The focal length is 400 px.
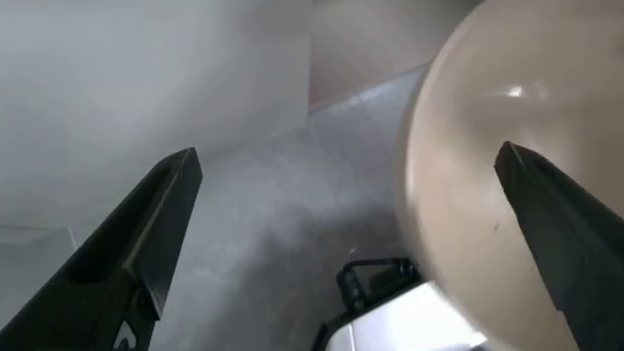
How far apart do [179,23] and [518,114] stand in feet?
0.686

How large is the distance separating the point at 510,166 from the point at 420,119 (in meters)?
0.049

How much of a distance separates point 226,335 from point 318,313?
155 millimetres

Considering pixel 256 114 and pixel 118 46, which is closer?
pixel 118 46

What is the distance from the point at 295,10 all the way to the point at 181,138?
0.193 meters

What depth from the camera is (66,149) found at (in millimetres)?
345

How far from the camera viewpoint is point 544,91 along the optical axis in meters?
0.178

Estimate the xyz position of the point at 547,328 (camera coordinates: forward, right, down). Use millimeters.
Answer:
(155, 93, 61)

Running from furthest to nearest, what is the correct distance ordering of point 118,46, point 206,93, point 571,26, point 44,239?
point 44,239
point 206,93
point 118,46
point 571,26

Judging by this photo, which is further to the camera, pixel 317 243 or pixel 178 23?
pixel 317 243

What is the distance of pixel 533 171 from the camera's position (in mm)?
115

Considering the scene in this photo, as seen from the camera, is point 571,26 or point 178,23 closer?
point 571,26

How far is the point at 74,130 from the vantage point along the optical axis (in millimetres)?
322

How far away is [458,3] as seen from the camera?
623 millimetres

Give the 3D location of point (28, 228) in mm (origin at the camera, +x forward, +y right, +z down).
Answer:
(498, -352, 66)

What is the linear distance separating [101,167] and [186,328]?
35.7cm

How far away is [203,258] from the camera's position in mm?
674

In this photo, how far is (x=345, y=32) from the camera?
0.606 meters

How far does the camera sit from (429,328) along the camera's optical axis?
0.439 metres

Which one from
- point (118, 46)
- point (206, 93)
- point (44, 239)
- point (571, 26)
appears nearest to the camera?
point (571, 26)

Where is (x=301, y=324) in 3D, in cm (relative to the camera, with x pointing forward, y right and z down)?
(66.0, -1.7, 24.7)

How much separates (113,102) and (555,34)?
0.964 feet

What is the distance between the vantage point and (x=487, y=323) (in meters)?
0.162
